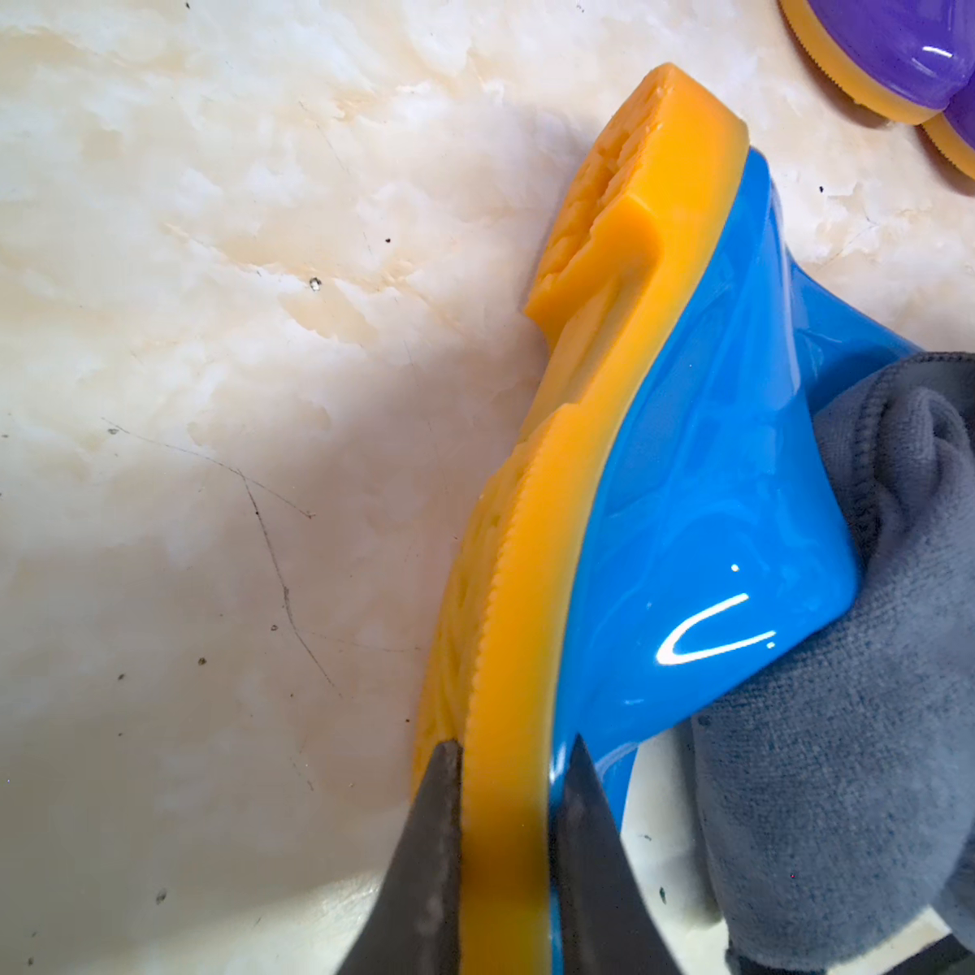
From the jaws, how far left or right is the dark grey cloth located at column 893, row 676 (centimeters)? Roughly 9.1 cm right.
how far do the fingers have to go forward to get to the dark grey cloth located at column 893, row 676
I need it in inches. 1.1 in from the fingertips.
